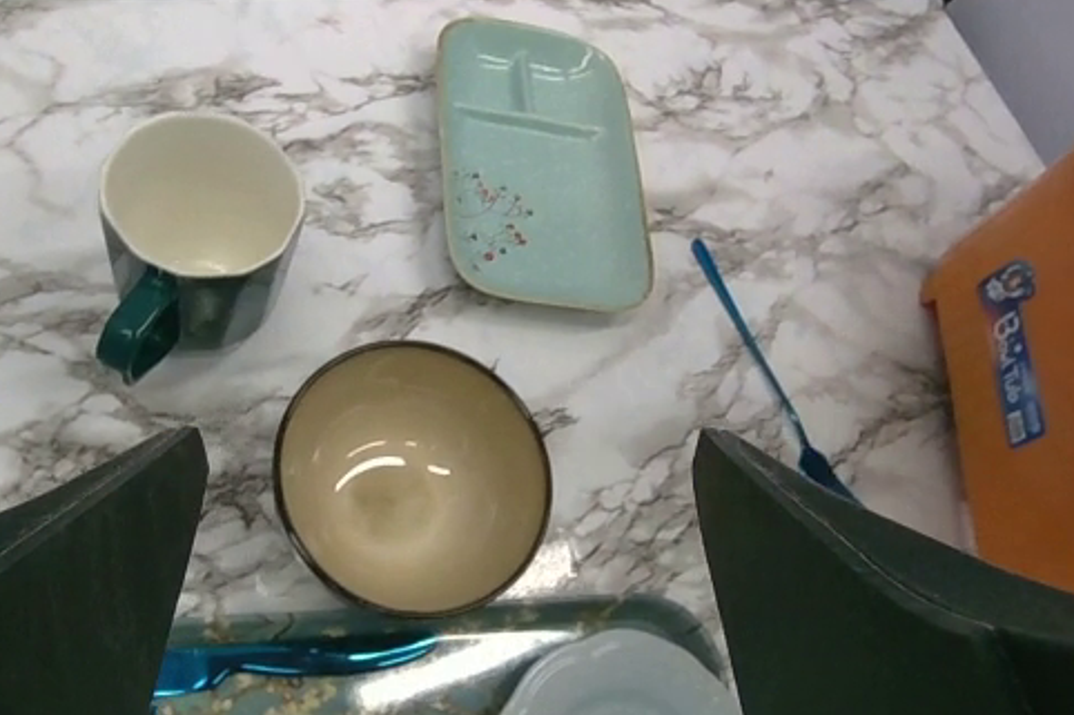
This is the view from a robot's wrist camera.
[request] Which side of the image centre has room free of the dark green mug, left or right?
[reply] right
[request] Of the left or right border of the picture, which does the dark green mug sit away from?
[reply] right
